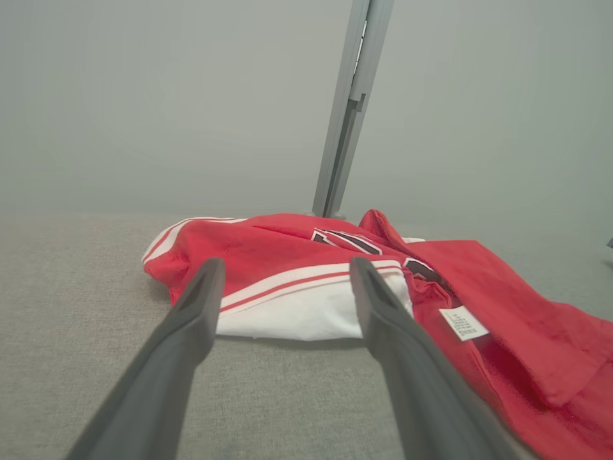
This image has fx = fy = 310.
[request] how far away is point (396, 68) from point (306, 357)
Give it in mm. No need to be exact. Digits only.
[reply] 594
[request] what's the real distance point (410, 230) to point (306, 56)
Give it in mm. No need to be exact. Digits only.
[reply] 365
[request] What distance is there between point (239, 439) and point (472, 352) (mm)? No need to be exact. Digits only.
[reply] 150
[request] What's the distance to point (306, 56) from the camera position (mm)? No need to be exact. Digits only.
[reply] 561
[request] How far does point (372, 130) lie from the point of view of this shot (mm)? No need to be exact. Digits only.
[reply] 669
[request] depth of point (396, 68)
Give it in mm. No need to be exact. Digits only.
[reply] 614
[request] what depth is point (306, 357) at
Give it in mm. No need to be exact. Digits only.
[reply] 210
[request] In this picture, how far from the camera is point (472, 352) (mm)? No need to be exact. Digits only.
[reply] 206
